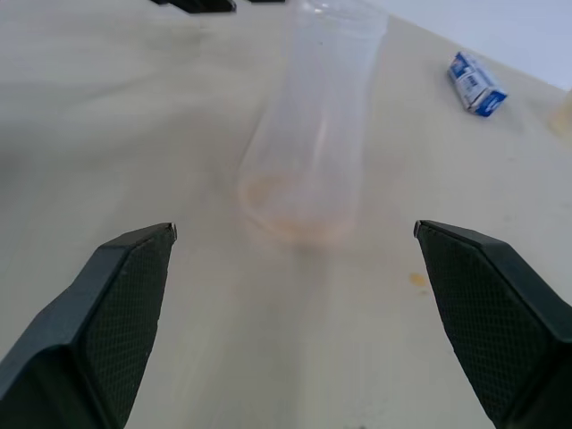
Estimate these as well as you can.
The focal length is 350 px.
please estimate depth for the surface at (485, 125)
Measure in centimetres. It's 44.6 cm away.
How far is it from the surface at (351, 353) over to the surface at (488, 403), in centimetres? Straight line: 11.6 cm.
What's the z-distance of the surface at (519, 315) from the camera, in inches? The camera is 2.4 in from the surface at (519, 315).
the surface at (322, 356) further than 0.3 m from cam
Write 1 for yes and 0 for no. 0
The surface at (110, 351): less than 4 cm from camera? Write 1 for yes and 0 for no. 0
